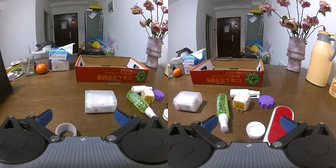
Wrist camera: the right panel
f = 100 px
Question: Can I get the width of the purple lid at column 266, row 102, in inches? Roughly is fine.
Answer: About 2 in

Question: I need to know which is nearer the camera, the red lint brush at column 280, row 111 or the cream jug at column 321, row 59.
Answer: The red lint brush

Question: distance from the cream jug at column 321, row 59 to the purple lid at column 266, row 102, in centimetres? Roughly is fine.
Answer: About 39 cm

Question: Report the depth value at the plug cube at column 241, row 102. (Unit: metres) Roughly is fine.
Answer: About 0.26 m

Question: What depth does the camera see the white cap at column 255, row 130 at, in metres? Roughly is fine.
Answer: About 0.20 m

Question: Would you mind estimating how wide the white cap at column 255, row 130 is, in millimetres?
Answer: About 43 mm

